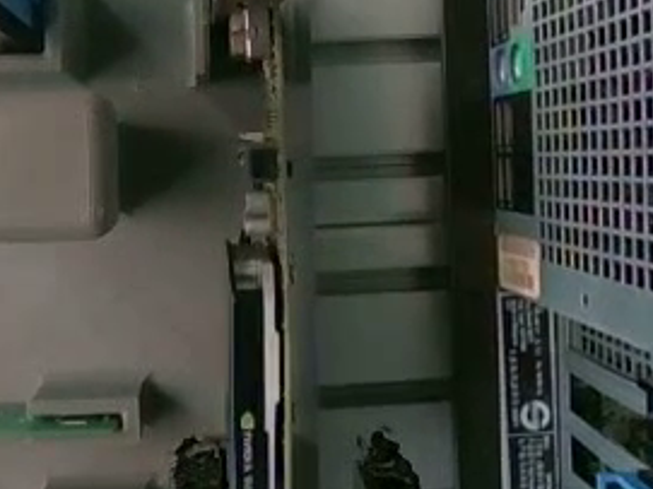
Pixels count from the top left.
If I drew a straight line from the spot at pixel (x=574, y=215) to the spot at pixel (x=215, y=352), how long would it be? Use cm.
About 13.3 centimeters.
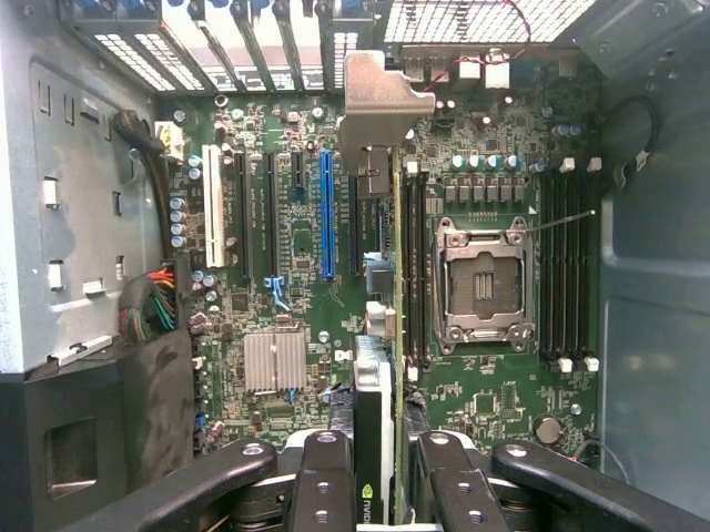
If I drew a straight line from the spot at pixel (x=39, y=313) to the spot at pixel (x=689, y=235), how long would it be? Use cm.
About 33.9 centimeters.
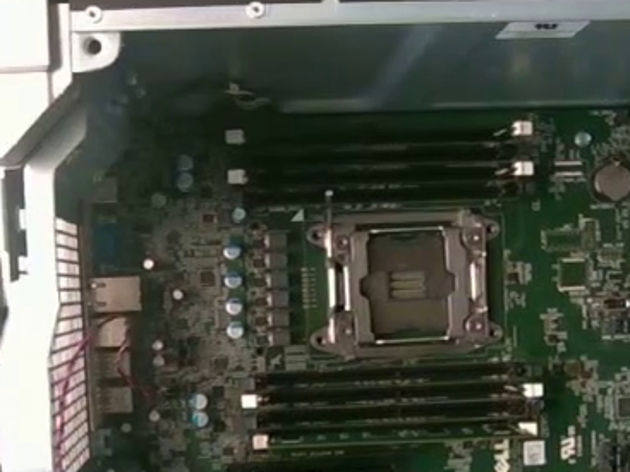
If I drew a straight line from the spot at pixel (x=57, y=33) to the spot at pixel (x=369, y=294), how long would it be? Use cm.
About 20.7 centimeters.
